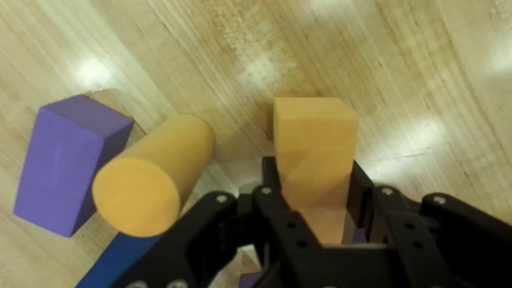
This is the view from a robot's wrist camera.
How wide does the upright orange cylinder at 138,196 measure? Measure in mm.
37 millimeters
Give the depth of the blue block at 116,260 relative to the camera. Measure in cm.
17.6 centimeters
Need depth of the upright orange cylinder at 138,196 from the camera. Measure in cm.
12.4 centimeters
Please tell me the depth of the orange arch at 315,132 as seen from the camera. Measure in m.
0.138 meters
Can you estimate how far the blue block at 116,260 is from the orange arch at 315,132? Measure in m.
0.140 meters
